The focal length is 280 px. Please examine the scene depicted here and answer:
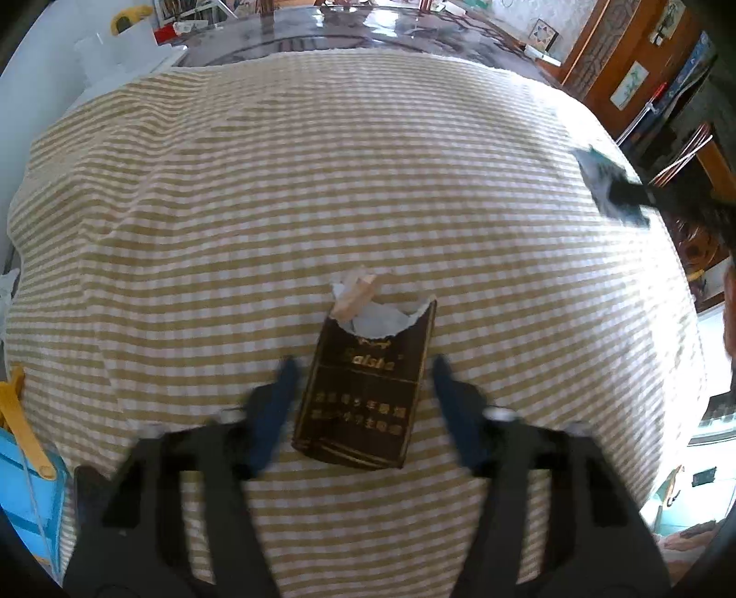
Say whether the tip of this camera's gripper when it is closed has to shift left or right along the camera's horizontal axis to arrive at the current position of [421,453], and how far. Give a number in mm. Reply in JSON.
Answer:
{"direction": "right", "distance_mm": 27}

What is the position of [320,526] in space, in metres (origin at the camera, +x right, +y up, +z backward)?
(-0.022, -0.115, -0.100)

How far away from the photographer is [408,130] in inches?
7.57

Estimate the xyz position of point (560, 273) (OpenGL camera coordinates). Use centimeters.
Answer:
(13.3, 1.0, -16.2)

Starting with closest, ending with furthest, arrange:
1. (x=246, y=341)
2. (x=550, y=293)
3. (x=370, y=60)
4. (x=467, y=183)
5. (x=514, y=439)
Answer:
(x=514, y=439), (x=246, y=341), (x=550, y=293), (x=467, y=183), (x=370, y=60)

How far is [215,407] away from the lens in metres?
0.116

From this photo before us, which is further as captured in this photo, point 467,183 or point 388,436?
point 467,183

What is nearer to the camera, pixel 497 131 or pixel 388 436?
pixel 388 436

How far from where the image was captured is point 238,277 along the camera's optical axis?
0.140 m

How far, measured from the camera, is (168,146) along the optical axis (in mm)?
168

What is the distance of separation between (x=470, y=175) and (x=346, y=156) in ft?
0.290

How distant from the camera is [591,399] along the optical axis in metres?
0.133

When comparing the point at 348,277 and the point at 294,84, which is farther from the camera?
the point at 294,84

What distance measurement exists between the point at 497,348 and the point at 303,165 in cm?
16.2

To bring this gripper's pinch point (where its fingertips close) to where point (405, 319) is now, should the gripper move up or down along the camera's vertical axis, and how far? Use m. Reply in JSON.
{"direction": "up", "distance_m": 0.022}

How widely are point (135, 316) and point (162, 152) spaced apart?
137mm

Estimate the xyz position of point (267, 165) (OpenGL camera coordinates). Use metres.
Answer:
(-0.065, 0.081, -0.167)

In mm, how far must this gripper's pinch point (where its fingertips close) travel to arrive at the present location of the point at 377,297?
34

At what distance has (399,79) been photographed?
8.81 inches

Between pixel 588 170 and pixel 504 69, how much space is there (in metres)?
0.282

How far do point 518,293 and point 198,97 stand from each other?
32.4 centimetres

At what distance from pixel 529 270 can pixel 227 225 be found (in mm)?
188

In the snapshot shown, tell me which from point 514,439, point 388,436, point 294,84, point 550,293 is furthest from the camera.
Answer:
point 294,84

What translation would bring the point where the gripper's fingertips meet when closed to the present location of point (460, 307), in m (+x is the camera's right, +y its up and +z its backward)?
(0.051, 0.024, -0.016)

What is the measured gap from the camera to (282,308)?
137 millimetres

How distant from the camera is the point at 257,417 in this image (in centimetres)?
7.6

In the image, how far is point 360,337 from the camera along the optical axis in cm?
11.9
